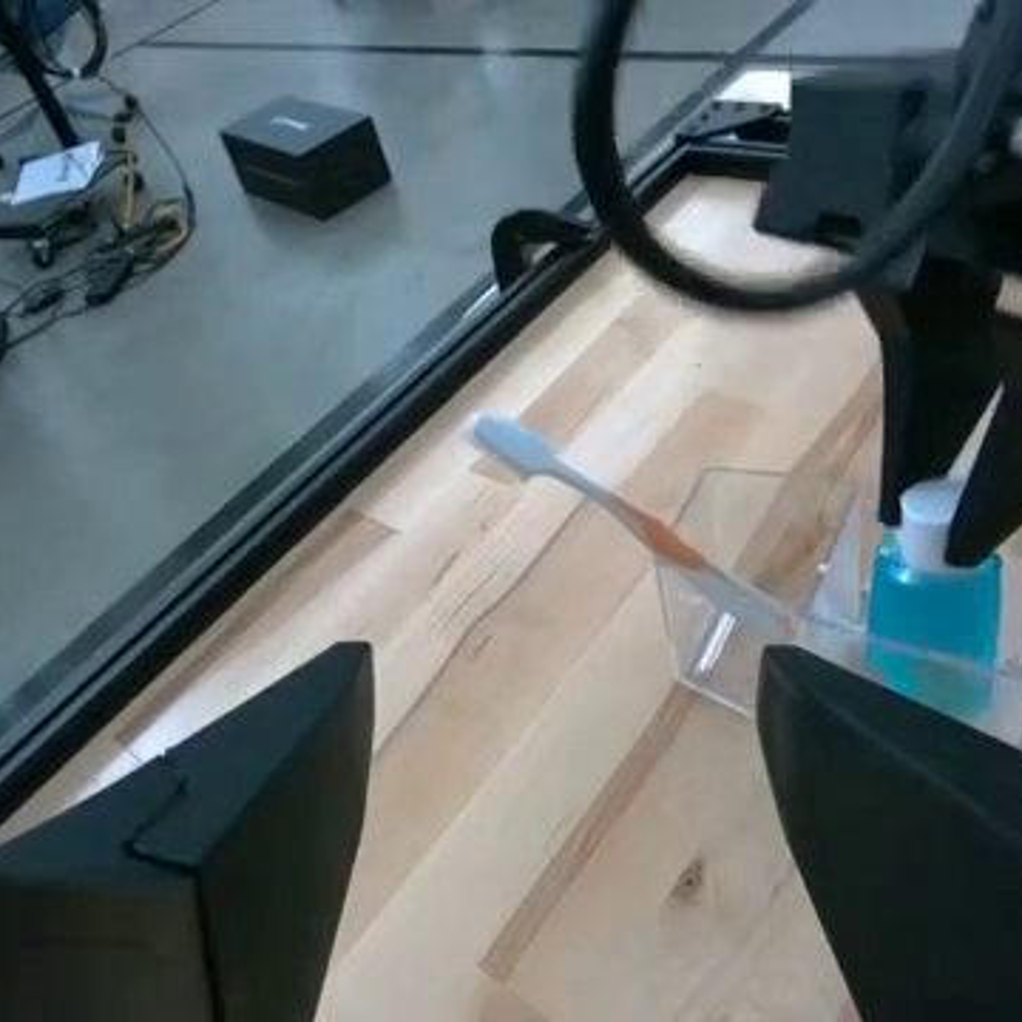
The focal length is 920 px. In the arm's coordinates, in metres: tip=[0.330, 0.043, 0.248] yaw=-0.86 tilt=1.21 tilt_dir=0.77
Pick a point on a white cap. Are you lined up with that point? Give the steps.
White cap: pixel (932, 498)
Spot straight below the gripper: below the image
Offset right in the image ≈ 0.112 m
Offset up in the image ≈ 0.145 m
Image right, in the arm's axes = (cos(yaw), sin(yaw)) = (cos(-0.86), sin(-0.86)) = (0.652, -0.758)
Image up, in the arm's axes = (-sin(yaw), cos(yaw)) = (0.758, 0.652)
Move = offset right * image right + offset up * image up = 0.112 * (0.652, -0.758) + 0.145 * (0.758, 0.652) = (0.183, 0.010) m
Goal = tip + move = (0.330, 0.043) + (0.183, 0.010) = (0.513, 0.053) m
Length of the move = sqrt(0.183^2 + 0.010^2) = 0.183 m
Lined up (within 0.02 m)? 0.183 >= 0.02, so no
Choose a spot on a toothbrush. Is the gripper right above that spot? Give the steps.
Toothbrush: pixel (503, 438)
Spot straight below the gripper: below the image
Offset right in the image ≈ -0.017 m
Offset up in the image ≈ 0.168 m
Image right, in the arm's axes = (cos(yaw), sin(yaw)) = (cos(-0.86), sin(-0.86)) = (0.652, -0.758)
Image up, in the arm's axes = (-sin(yaw), cos(yaw)) = (0.758, 0.652)
Move = offset right * image right + offset up * image up = -0.017 * (0.652, -0.758) + 0.168 * (0.758, 0.652) = (0.116, 0.122) m
Goal = tip + move = (0.330, 0.043) + (0.116, 0.122) = (0.446, 0.165) m
Length of the move = sqrt(0.116^2 + 0.122^2) = 0.168 m
Lined up (within 0.02 m)? 0.168 >= 0.02, so no
